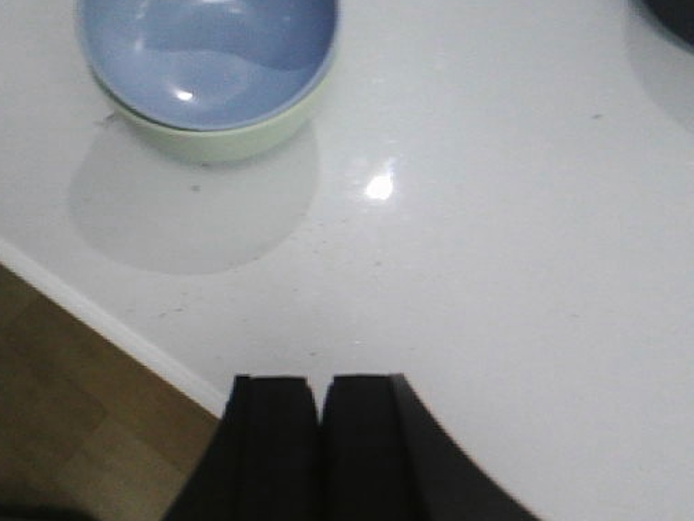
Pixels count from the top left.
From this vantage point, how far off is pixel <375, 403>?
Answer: 10.5 cm
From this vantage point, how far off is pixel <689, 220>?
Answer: 39.0 cm
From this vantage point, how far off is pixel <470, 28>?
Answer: 45.0 cm
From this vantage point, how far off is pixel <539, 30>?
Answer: 45.2 cm
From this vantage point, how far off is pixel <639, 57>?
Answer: 44.5 cm
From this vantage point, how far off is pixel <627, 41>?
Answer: 45.1 cm
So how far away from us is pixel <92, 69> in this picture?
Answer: 33.2 cm
